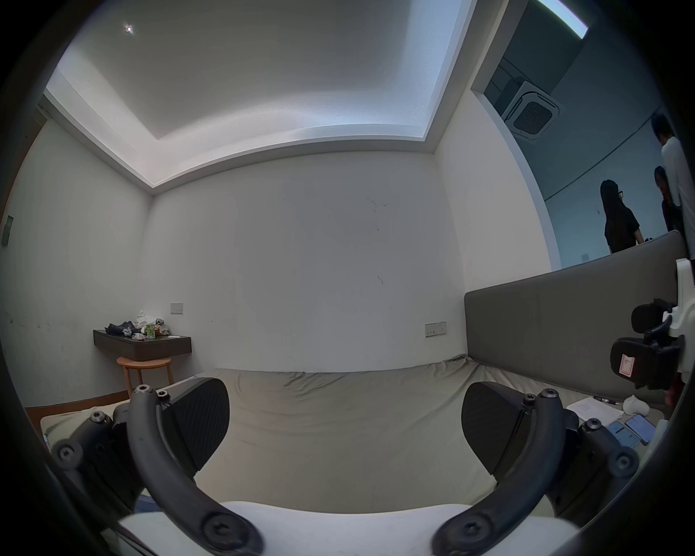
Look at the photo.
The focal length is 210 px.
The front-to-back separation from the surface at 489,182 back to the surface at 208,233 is 0.55 m.
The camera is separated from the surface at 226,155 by 1.56 m.
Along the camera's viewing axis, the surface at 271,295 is 1.47 m out.
